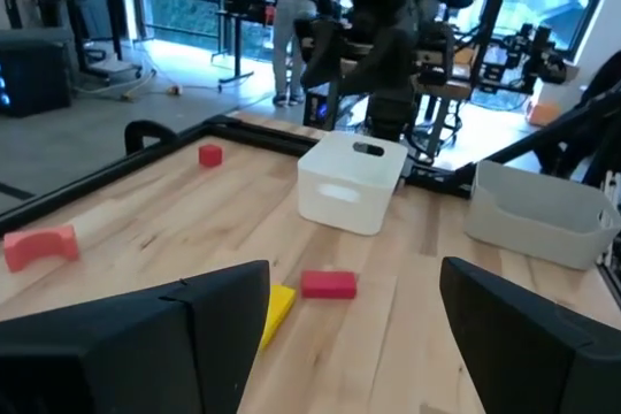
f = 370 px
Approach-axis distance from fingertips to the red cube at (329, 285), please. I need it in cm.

26.8

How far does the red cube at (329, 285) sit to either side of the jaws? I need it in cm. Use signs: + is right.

-0.2

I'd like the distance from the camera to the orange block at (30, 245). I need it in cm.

39.9

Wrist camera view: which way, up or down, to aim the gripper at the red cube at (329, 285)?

down

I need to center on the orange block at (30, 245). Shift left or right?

left

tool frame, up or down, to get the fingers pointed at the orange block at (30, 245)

down

